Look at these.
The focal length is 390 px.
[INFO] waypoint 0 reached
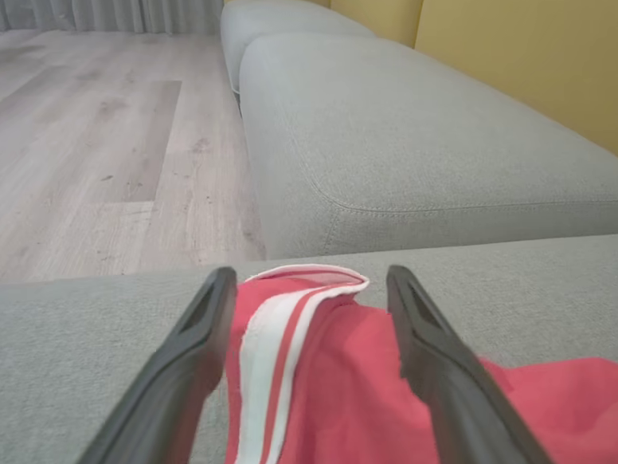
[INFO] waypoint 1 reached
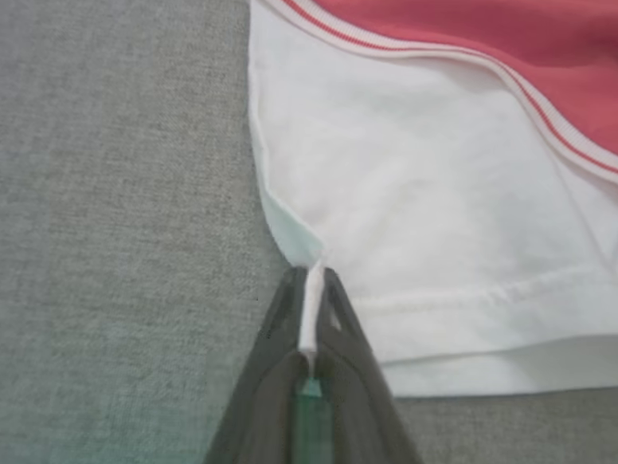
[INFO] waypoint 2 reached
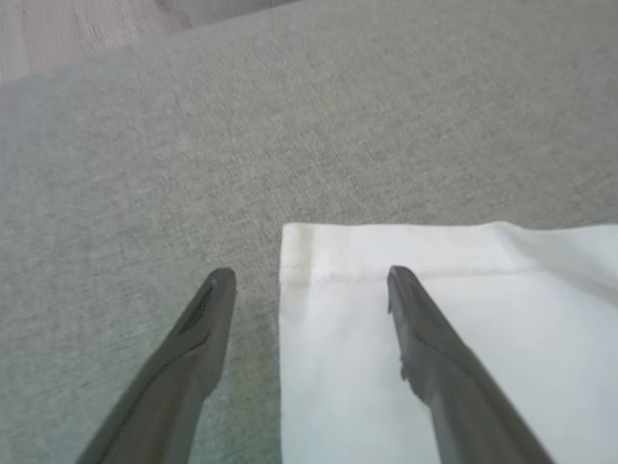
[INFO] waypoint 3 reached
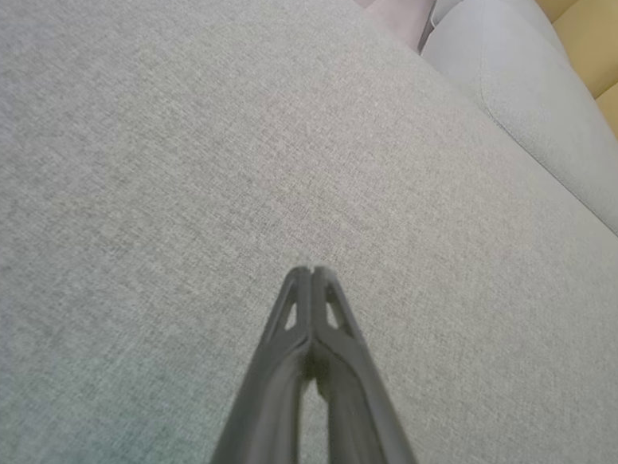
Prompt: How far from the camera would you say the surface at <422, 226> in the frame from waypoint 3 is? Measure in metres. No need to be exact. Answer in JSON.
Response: {"estimate_m": 0.21}

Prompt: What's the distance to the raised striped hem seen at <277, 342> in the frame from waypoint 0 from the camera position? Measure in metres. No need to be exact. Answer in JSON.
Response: {"estimate_m": 0.14}

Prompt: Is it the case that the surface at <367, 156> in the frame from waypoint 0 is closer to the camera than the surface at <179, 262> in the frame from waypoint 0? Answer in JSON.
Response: {"estimate": true}

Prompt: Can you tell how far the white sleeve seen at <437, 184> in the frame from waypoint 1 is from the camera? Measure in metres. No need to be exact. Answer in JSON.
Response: {"estimate_m": 0.12}

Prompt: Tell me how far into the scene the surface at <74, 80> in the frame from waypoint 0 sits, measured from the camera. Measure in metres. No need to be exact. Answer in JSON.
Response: {"estimate_m": 1.92}

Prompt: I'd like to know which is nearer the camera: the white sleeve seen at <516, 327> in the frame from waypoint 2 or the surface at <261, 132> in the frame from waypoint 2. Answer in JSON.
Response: {"estimate": "white sleeve seen at <516, 327> in the frame from waypoint 2"}

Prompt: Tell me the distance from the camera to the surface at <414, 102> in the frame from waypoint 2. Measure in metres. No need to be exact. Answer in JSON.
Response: {"estimate_m": 0.15}

